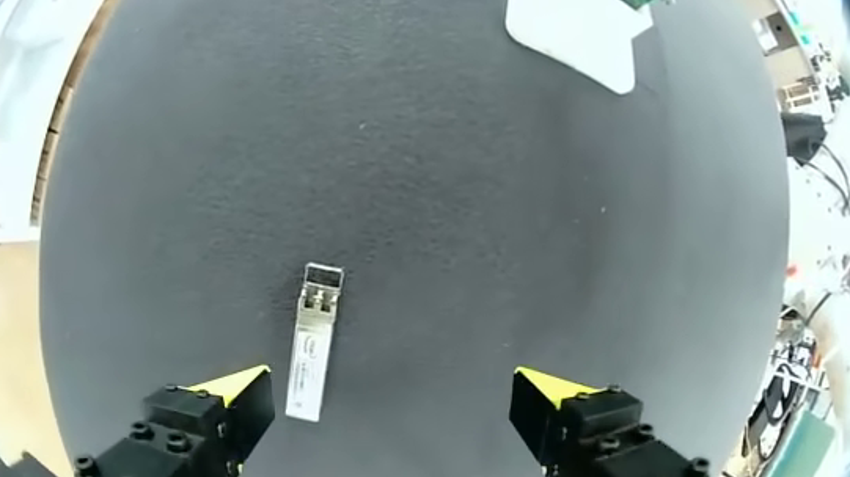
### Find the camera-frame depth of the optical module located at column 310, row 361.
12.1 cm

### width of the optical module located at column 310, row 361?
1.5 cm

